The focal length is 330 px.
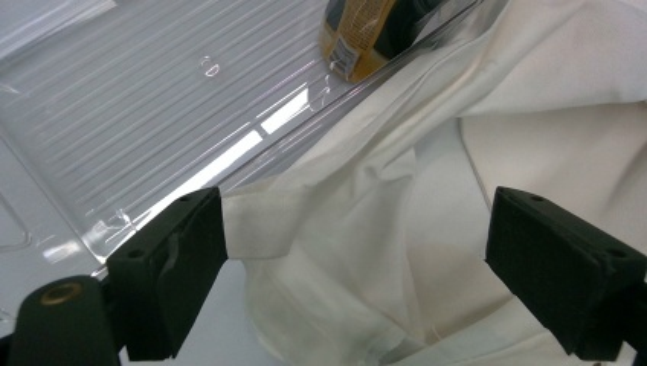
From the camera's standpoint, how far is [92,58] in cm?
21.0

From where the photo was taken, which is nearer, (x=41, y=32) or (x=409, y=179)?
(x=409, y=179)

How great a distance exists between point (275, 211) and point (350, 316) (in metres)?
0.088

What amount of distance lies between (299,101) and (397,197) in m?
0.101

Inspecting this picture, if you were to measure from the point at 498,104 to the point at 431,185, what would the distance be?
0.245ft

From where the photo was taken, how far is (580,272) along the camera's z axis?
6.6cm

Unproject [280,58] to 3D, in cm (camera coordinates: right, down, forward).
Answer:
(-3.0, -8.4, 22.4)

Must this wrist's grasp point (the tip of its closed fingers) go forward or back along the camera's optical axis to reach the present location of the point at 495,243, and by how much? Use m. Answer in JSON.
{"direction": "back", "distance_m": 0.020}

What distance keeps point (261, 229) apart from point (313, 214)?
0.215 feet

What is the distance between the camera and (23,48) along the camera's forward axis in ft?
0.677

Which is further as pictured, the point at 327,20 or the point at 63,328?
the point at 327,20

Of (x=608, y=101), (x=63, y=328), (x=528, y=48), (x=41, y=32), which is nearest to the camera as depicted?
(x=63, y=328)

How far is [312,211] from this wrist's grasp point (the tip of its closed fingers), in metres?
0.070

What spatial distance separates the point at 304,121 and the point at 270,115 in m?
0.023

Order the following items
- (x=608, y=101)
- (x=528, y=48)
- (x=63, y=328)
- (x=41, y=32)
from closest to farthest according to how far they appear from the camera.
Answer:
(x=63, y=328), (x=528, y=48), (x=608, y=101), (x=41, y=32)

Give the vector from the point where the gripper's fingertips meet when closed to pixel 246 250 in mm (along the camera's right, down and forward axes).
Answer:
(-37, 17, 6)

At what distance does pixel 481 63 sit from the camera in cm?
15.1

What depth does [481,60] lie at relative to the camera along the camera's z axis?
0.495ft

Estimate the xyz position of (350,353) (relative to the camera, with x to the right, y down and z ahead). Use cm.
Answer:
(1.4, 8.8, 17.1)

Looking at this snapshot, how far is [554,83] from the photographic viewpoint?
0.570 ft

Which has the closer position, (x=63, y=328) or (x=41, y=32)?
(x=63, y=328)

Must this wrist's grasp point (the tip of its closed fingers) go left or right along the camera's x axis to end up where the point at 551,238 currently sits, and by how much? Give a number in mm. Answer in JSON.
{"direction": "right", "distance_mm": 41}

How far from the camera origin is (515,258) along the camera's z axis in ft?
0.282

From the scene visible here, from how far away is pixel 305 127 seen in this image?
0.737 ft

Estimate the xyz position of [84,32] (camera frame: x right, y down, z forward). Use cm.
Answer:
(-15.3, -9.6, 21.0)

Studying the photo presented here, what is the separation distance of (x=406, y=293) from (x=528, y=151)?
149 mm

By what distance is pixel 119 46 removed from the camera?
212mm
